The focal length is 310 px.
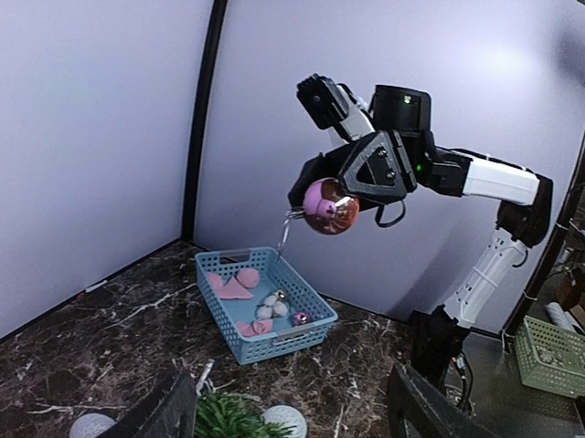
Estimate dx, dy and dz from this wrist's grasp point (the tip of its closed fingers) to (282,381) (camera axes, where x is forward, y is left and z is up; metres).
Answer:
(0.420, 0.006, -0.236)

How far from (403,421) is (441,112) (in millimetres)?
714

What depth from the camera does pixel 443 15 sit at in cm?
55.3

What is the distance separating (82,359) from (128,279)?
0.269 m

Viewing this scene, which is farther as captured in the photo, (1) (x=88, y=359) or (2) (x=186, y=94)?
(2) (x=186, y=94)

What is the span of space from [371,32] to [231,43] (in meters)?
0.381

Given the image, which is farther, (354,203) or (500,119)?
(500,119)

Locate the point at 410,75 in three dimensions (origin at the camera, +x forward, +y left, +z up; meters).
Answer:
(0.630, -0.290, 0.334)

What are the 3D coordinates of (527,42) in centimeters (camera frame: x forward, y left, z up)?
(48.8, -56.0, 41.0)

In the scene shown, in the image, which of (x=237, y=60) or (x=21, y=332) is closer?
(x=21, y=332)

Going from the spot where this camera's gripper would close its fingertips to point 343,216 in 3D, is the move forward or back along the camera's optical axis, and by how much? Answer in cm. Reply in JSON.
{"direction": "forward", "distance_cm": 14.2}

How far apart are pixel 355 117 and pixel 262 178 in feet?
1.846

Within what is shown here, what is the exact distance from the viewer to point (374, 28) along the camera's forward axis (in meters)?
0.626

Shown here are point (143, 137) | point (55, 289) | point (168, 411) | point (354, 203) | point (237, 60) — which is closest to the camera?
point (168, 411)

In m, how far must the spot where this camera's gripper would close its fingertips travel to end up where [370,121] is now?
0.287

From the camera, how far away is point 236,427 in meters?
0.179

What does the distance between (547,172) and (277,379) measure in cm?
75.4

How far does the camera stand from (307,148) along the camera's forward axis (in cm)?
77.8

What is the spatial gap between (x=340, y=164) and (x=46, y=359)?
57.8 centimetres

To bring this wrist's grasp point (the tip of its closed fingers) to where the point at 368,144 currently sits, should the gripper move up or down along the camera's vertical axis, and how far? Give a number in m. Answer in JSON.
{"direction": "up", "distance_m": 0.118}

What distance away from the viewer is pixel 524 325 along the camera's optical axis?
63.2 cm

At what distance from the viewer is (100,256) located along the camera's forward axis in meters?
0.662

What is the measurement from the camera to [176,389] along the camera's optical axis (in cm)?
7.7

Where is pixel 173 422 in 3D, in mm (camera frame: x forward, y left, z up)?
(67, 29, -53)

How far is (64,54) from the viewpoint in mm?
414

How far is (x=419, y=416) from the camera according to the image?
2.40 inches

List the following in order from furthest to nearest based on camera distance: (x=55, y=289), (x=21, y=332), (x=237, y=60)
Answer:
1. (x=237, y=60)
2. (x=55, y=289)
3. (x=21, y=332)
